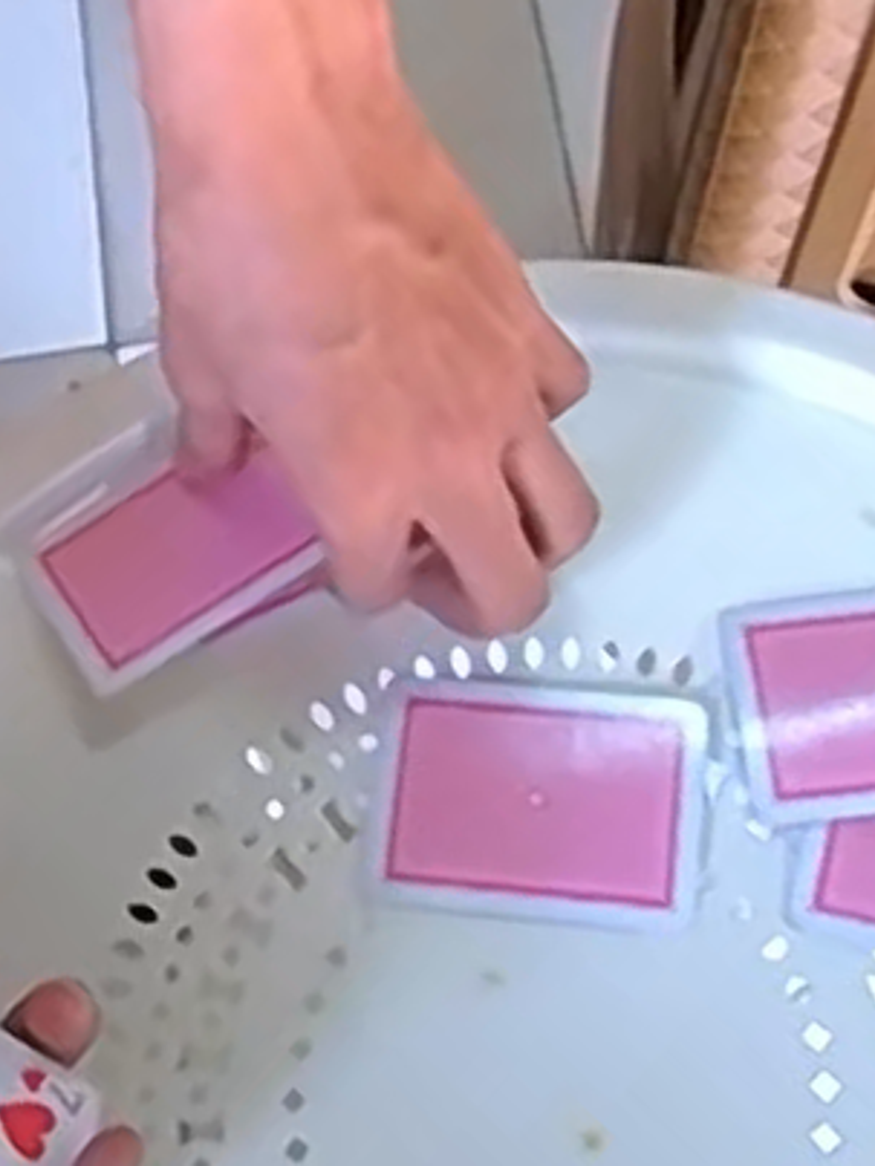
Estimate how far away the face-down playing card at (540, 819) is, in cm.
47.1
